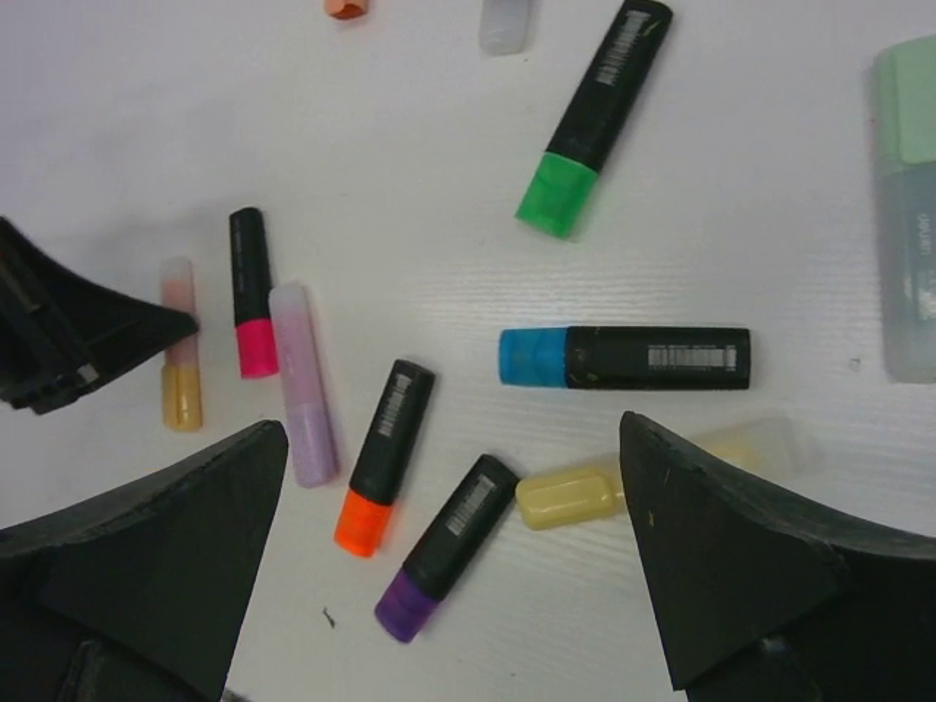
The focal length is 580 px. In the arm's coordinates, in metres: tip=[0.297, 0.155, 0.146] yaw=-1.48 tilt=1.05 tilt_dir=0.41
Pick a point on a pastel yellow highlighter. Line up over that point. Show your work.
Pastel yellow highlighter: pixel (578, 493)
Going straight down, the gripper lands at: (595, 419)
Error right in the image ≈ -0.005 m
Error up in the image ≈ -0.031 m
Image right, in the arm's axes = (cos(yaw), sin(yaw)) = (cos(-1.48), sin(-1.48)) = (0.091, -0.996)
Image up, in the arm's axes = (-sin(yaw), cos(yaw)) = (0.996, 0.091)
Move = error right · image right + error up · image up = -0.005 · (0.091, -0.996) + (-0.031) · (0.996, 0.091) = (-0.031, 0.002) m
Goal = tip + move = (0.297, 0.155) + (-0.031, 0.002) = (0.266, 0.157) m
Length of the move = √((-0.031)² + 0.002²) = 0.031 m
Lined up before moving (within 0.02 m)? 0.031 ≥ 0.02, so no
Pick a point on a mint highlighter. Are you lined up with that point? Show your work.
Mint highlighter: pixel (907, 205)
Going straight down, the gripper lands at: (595, 419)
Error right in the image ≈ 0.117 m
Error up in the image ≈ 0.073 m
Image right, in the arm's axes = (cos(yaw), sin(yaw)) = (cos(-1.48), sin(-1.48)) = (0.091, -0.996)
Image up, in the arm's axes = (-sin(yaw), cos(yaw)) = (0.996, 0.091)
Move = error right · image right + error up · image up = 0.117 · (0.091, -0.996) + 0.073 · (0.996, 0.091) = (0.083, -0.110) m
Goal = tip + move = (0.297, 0.155) + (0.083, -0.110) = (0.380, 0.045) m
Length of the move = √(0.083² + (-0.110)²) = 0.138 m
Lined up (within 0.02 m)? 0.138 ≥ 0.02, so no
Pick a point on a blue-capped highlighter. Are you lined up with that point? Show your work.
Blue-capped highlighter: pixel (625, 357)
Going straight down, the gripper lands at: (595, 419)
Error right in the image ≈ 0.018 m
Error up in the image ≈ 0.025 m
Image right, in the arm's axes = (cos(yaw), sin(yaw)) = (cos(-1.48), sin(-1.48)) = (0.091, -0.996)
Image up, in the arm's axes = (-sin(yaw), cos(yaw)) = (0.996, 0.091)
Move = error right · image right + error up · image up = 0.018 · (0.091, -0.996) + 0.025 · (0.996, 0.091) = (0.027, -0.016) m
Goal = tip + move = (0.297, 0.155) + (0.027, -0.016) = (0.324, 0.139) m
Length of the move = √(0.027² + (-0.016)²) = 0.031 m
Lined up (within 0.02 m)? 0.031 ≥ 0.02, so no
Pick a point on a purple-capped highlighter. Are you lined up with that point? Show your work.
Purple-capped highlighter: pixel (443, 547)
Going straight down, the gripper lands at: (595, 419)
Error right in the image ≈ -0.074 m
Error up in the image ≈ -0.061 m
Image right, in the arm's axes = (cos(yaw), sin(yaw)) = (cos(-1.48), sin(-1.48)) = (0.091, -0.996)
Image up, in the arm's axes = (-sin(yaw), cos(yaw)) = (0.996, 0.091)
Move = error right · image right + error up · image up = -0.074 · (0.091, -0.996) + (-0.061) · (0.996, 0.091) = (-0.067, 0.068) m
Goal = tip + move = (0.297, 0.155) + (-0.067, 0.068) = (0.230, 0.223) m
Length of the move = √((-0.067)² + 0.068²) = 0.095 m
Lined up (within 0.02 m)? 0.095 ≥ 0.02, so no
